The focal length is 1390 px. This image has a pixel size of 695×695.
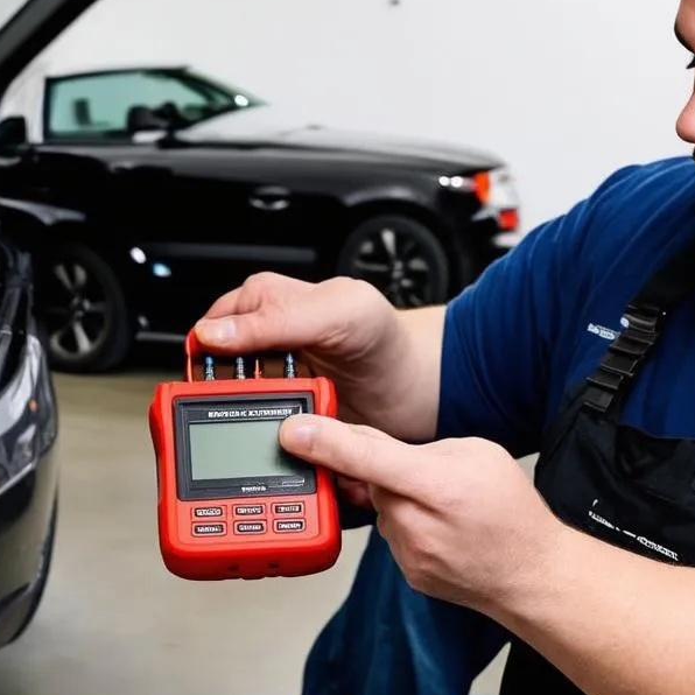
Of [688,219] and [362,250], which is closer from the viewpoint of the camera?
[688,219]

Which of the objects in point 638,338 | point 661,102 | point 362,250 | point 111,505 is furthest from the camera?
point 661,102

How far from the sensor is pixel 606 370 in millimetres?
1312

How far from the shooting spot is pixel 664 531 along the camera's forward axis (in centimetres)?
120

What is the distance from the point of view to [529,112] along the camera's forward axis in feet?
22.6

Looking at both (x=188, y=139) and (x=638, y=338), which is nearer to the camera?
(x=638, y=338)

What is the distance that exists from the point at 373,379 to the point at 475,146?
18.2ft

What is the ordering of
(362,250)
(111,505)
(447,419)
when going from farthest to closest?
(362,250) > (111,505) > (447,419)

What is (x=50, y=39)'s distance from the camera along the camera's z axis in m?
2.76

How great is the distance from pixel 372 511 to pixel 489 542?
0.44 m

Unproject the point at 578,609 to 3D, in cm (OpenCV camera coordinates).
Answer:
(17, 19, 103)

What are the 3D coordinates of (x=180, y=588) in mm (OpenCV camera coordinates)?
(-384, 552, 3192)

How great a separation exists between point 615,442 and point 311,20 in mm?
6261

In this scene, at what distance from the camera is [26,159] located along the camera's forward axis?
16.3ft

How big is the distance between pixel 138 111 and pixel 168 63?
255cm

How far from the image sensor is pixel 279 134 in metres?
5.21

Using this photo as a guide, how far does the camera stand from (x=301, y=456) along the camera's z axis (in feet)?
3.71

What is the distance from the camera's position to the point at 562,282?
1.52 m

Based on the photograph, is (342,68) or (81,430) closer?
(81,430)

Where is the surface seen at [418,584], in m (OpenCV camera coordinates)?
(0.05, 0.18, 1.08)

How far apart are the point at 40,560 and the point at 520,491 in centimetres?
156

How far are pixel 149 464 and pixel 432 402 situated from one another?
8.30ft

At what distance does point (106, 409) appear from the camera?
4544mm
